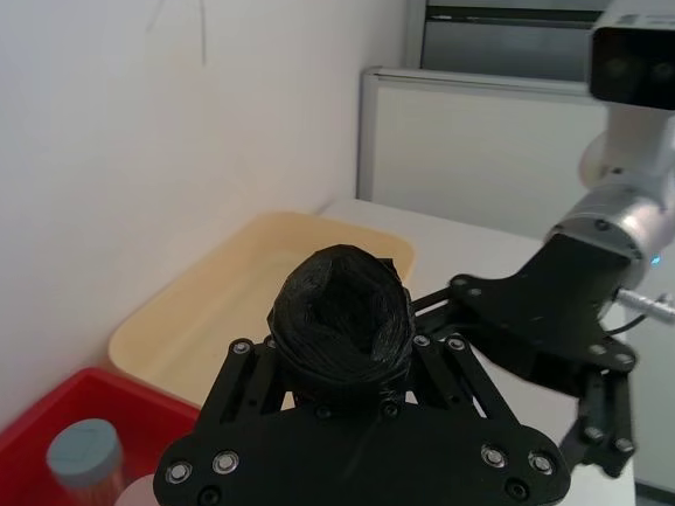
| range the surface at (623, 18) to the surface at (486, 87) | 0.800 meters |
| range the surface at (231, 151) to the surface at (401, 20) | 0.734 meters |
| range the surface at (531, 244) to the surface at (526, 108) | 0.274 meters |
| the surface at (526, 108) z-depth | 0.927 meters |
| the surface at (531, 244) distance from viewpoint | 0.933 meters |
